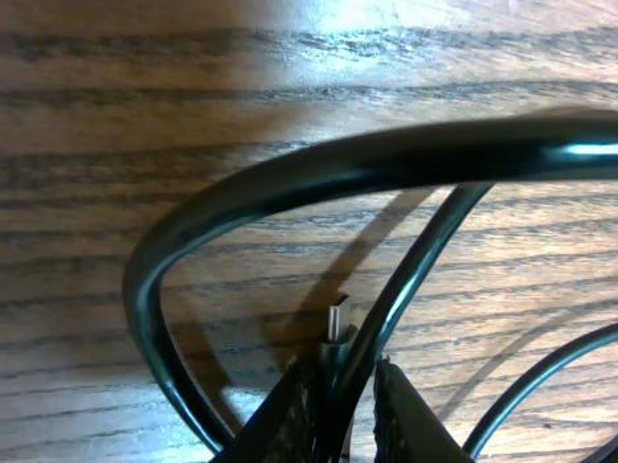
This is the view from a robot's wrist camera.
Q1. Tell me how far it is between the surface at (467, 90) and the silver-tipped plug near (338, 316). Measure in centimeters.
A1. They're about 5.2 centimetres apart.

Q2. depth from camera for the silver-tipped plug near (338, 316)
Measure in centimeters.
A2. 9.0 centimetres from the camera.

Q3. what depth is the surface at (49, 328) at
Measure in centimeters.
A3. The camera is 8.1 centimetres from the surface at (49, 328).

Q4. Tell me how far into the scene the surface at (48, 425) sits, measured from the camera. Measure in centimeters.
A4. 8.8 centimetres.

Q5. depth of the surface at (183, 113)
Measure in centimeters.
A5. Depth: 7.2 centimetres.

